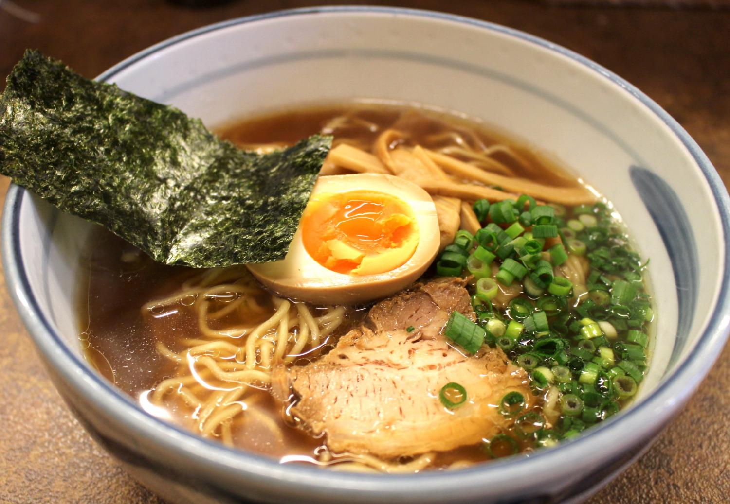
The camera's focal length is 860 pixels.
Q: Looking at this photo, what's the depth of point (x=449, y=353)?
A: about 24.1 cm
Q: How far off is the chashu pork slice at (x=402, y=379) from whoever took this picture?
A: about 23.4 cm
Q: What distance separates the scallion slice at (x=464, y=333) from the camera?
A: about 24.1 cm
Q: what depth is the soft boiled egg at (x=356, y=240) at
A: about 26.1 cm
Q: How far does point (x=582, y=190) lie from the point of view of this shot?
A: about 29.9 cm
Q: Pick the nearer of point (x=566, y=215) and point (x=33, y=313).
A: point (x=33, y=313)
